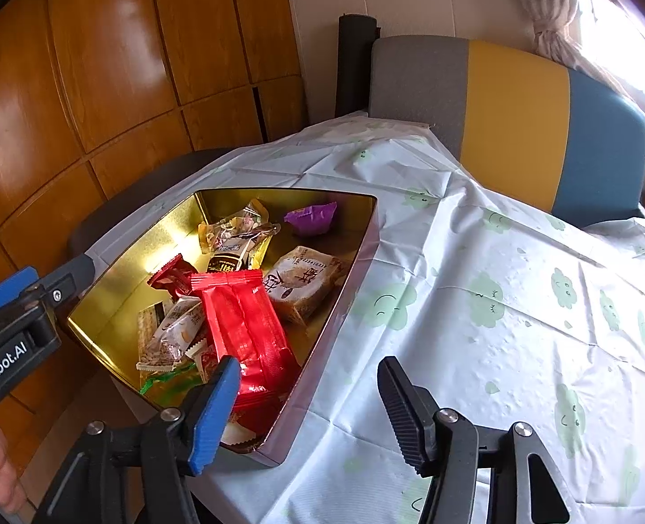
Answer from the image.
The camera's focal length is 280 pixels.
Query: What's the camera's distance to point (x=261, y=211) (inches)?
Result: 13.7
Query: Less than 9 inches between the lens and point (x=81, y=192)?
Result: no
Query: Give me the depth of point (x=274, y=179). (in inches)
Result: 18.9
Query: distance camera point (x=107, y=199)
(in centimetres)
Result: 66.7
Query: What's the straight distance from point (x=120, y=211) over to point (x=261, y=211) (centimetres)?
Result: 46.6
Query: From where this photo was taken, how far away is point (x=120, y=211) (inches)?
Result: 21.2
